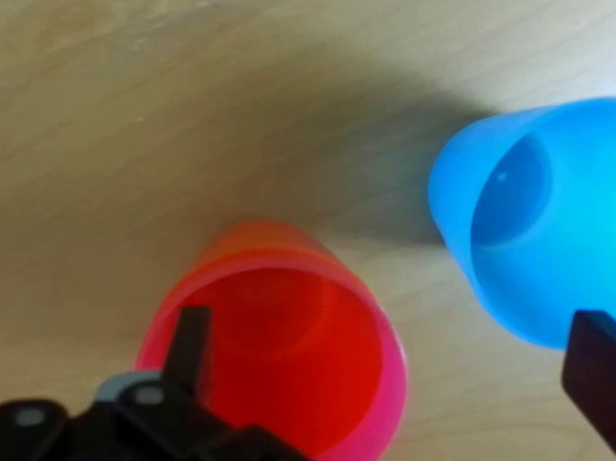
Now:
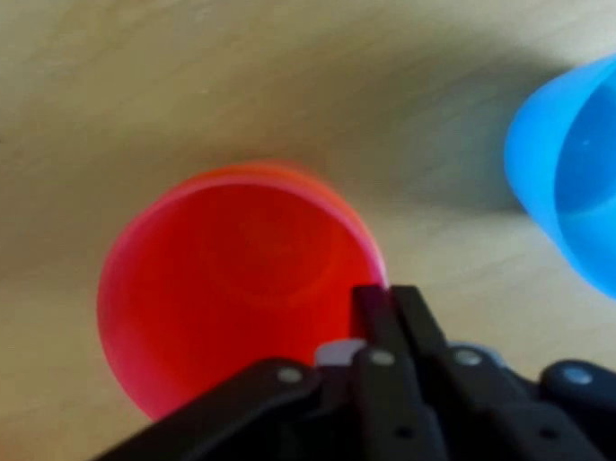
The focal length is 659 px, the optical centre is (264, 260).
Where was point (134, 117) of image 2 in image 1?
[68, 143]
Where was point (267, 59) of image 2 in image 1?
[203, 91]
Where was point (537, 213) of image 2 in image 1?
[454, 248]
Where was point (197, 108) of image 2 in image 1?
[132, 136]
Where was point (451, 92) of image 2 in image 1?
[379, 130]
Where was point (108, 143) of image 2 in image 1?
[41, 167]
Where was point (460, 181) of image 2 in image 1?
[386, 213]
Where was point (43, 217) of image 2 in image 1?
out of view
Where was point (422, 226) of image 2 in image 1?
[350, 255]
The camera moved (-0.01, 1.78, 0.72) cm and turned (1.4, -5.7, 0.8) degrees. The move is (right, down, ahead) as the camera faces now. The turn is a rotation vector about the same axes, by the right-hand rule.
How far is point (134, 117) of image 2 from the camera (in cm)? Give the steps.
In image 1: (68, 143)
Lens distortion: small
With the camera's turn undone = (68, 143) rotated by (-1.4, 5.7, -0.8) degrees = (137, 164)
Shift in y = 164 - 117 = 47 px
Pixels from centre = 164 - 260 = -96 px
Depth = (focal length * move down - pixels from centre * move ahead) / shift = (659 * 1.78 - (-96) * 0.72) / 47 = (1173.02 - (-69.12)) / 47 = 1242.14 / 47 = 26.4 cm
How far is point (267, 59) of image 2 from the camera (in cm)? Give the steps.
In image 1: (203, 91)
Lens distortion: small
With the camera's turn undone = (203, 91) rotated by (-1.4, 5.7, -0.8) degrees = (267, 109)
Shift in y = 109 - 59 = 50 px
Pixels from centre = 109 - 260 = -151 px
Depth = (focal length * move down - pixels from centre * move ahead) / shift = (659 * 1.78 - (-151) * 0.72) / 50 = (1173.02 - (-108.72)) / 50 = 1281.74 / 50 = 25.6 cm
